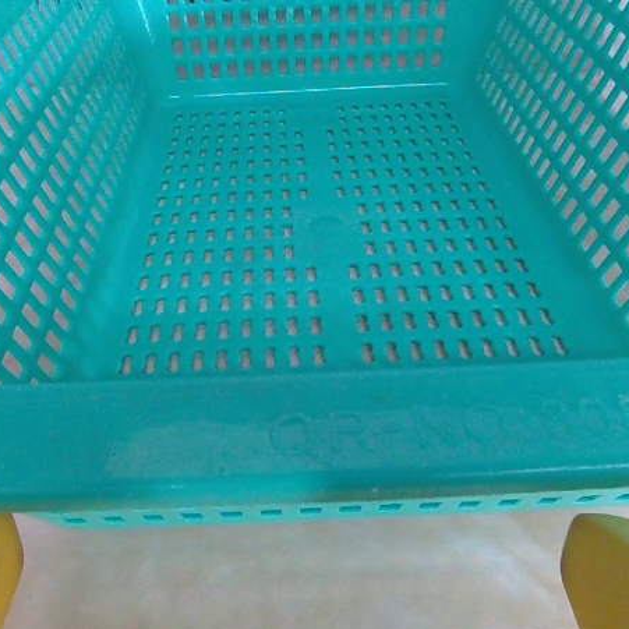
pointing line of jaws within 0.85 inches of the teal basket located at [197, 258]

no

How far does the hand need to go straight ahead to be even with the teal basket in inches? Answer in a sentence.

For the fingertips to be even with the teal basket, the arm must advance 6.4 inches.

